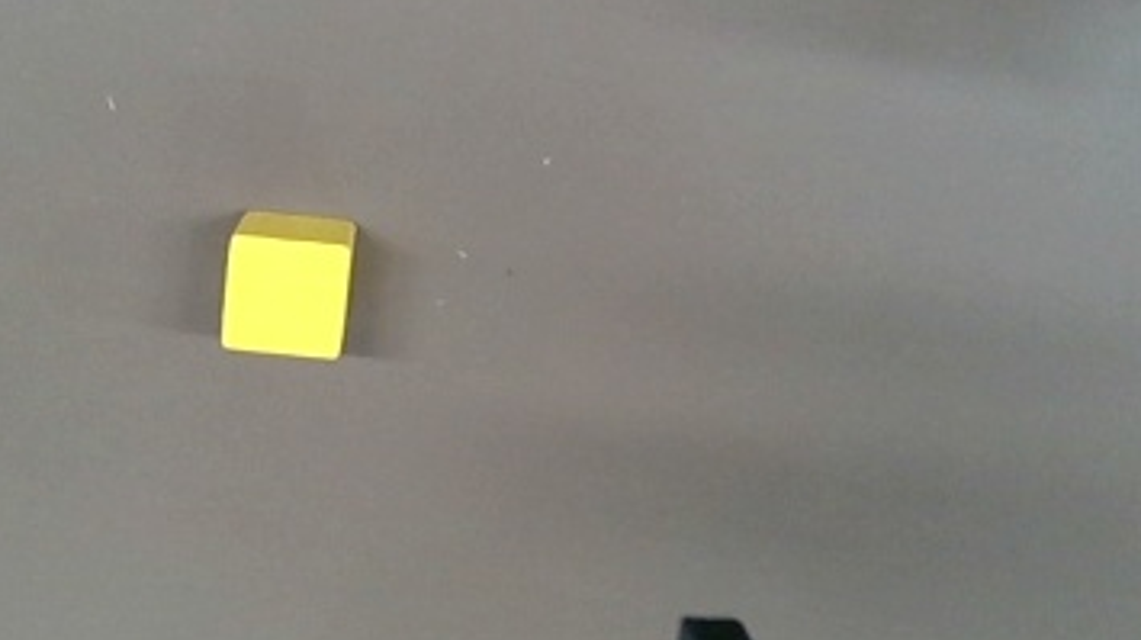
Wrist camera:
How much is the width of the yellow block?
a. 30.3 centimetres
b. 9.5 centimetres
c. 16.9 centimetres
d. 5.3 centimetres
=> d
